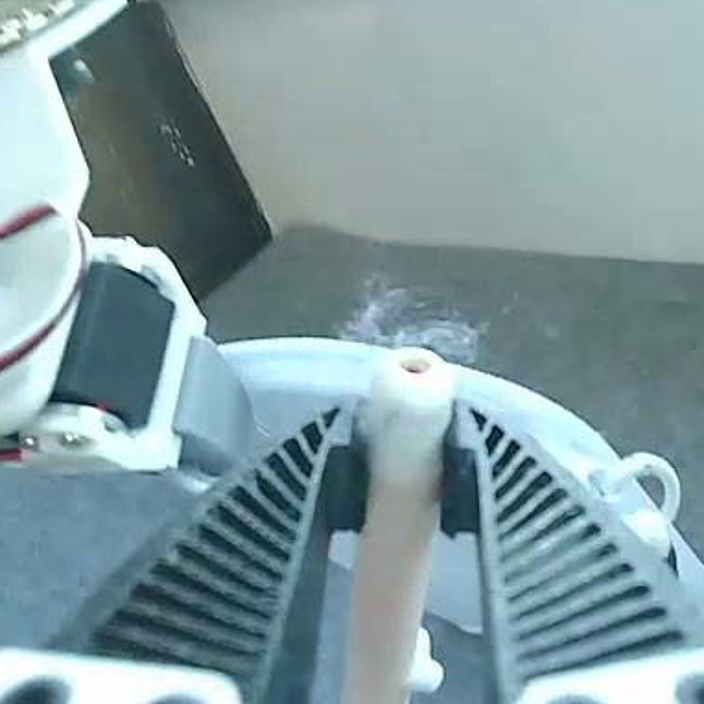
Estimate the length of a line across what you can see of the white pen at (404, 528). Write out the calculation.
Actual size ≈ 1.1 cm
Opposite edges: (366, 524), (435, 532)
Size in the image = √((435 − 366)² + (532 − 524)²) = 69 px
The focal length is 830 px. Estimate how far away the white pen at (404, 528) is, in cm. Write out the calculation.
Depth = focal length × actual size ÷ size in the image = 830 × 1.1 ÷ 69 = 13.2 cm
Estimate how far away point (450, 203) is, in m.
0.622
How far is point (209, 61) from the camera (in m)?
0.639
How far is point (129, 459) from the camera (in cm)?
18.2
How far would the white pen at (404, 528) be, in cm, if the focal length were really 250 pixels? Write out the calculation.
Depth = focal length × actual size ÷ size in the image = 250 × 1.1 ÷ 69 = 4.0 cm
